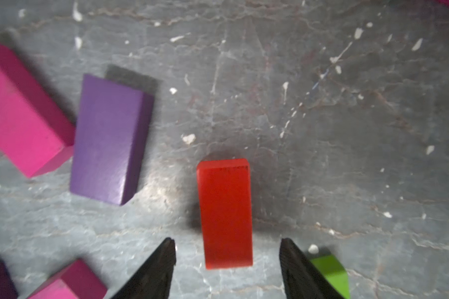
Question: How far forward of the tool tip is the red block at (224, 176), along the tool axis, in millimetres? Digits only.
Answer: 11

Question: How far forward of the tool tip is the purple rectangle at (115, 107), along the tool axis, in millimetres? Digits only.
Answer: 23

Question: need to line the fingers up with the magenta block at (37, 131), which way, left or right?
Answer: left

